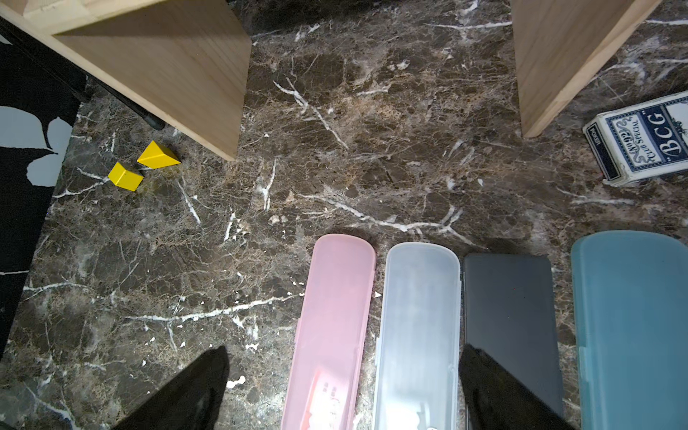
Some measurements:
[request] Relative to the camera, is the surface at column 472, row 357 nearer than the surface at column 416, row 71? (Y/N)
[reply] Y
[request] Find the distance between the surface at column 90, row 347 and the camera. Use mm. No need to be exact. Digits only.
[reply] 369
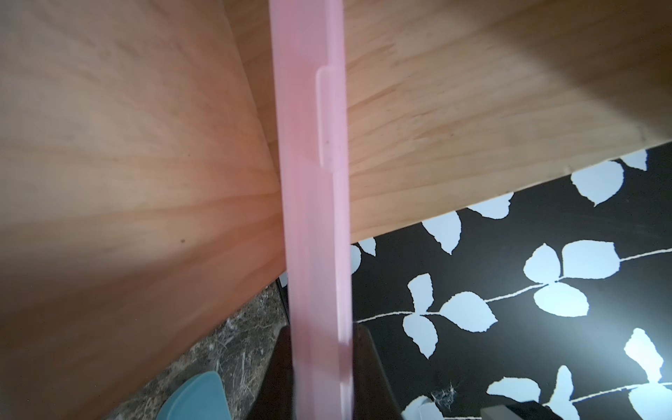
[request] Relative to the camera, is the surface at column 586, row 91 nearer than the surface at column 447, row 379? (Y/N)
[reply] N
[request] Find the distance between the surface at column 334, row 380 and the camera. Use mm. No need to be exact. Digits only.
[reply] 70
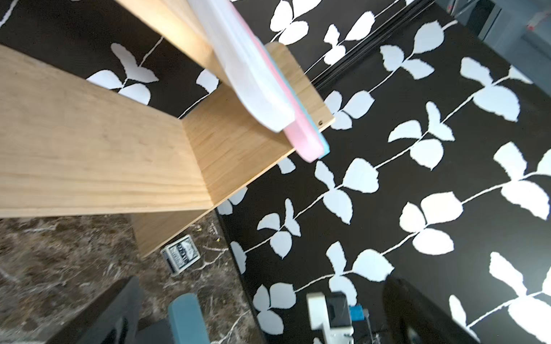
[request] Relative to the camera, is the surface at column 250, row 88 nearer than the surface at column 9, row 234? (Y/N)
[reply] Y
[request] Find the distance between the surface at column 227, row 268 and the camera. Use mm. No need to be exact. Digits only.
[reply] 755
